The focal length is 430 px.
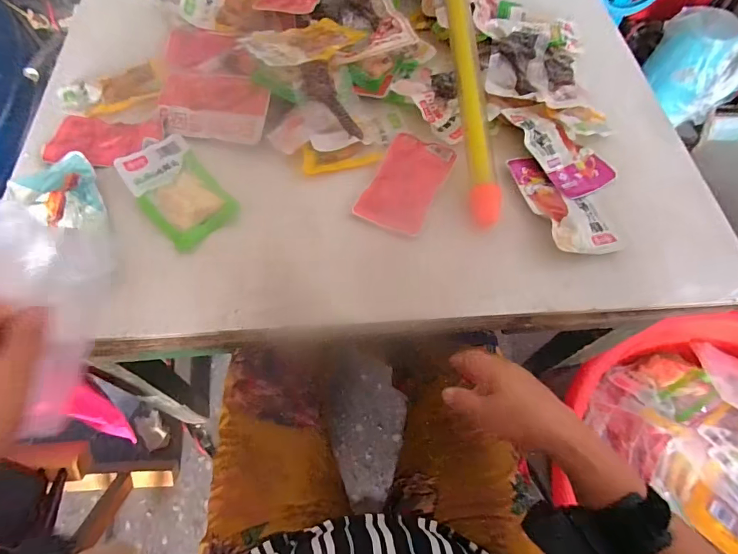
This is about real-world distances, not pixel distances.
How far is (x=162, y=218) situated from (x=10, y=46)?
690mm

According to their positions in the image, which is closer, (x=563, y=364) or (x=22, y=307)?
(x=22, y=307)

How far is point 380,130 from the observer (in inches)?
20.68

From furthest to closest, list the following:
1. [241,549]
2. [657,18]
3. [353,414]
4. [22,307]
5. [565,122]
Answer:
[657,18] > [353,414] > [565,122] > [241,549] > [22,307]

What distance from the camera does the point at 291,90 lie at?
503 mm

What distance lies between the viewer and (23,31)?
844 millimetres

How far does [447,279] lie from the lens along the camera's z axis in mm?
440

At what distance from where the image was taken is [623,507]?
0.31m

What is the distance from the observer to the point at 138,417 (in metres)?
0.78

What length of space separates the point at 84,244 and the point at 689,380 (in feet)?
2.98

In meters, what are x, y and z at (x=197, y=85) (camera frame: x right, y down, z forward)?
(-0.210, -0.232, 0.518)

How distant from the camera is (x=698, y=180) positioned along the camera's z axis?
499 millimetres

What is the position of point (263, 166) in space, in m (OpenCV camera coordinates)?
(-0.122, -0.126, 0.486)

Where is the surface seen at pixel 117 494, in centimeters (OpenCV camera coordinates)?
(-41.3, 35.6, 67.2)

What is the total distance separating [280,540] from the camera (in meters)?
0.40

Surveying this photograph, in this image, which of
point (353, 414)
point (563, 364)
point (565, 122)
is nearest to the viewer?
point (565, 122)

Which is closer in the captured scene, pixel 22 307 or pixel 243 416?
pixel 22 307

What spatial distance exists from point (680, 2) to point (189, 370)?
1.45m

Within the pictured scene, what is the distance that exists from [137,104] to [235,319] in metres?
0.34

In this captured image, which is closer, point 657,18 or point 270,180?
point 270,180

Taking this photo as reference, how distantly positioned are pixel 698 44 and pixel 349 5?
2.768 feet

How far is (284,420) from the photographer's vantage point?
47.6cm

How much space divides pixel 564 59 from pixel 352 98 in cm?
28.9
